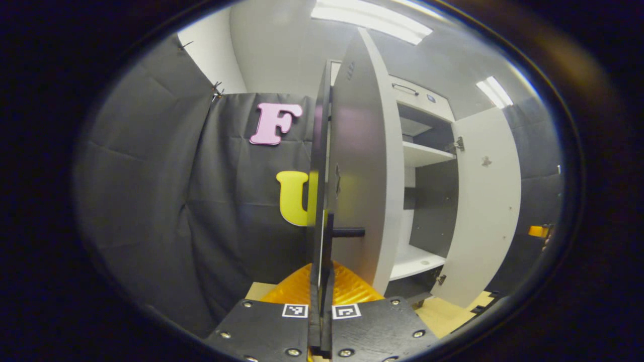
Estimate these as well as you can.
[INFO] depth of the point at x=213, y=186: 25.7 inches.
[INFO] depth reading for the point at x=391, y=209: 5.4 inches.
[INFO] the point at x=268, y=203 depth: 29.1 inches.
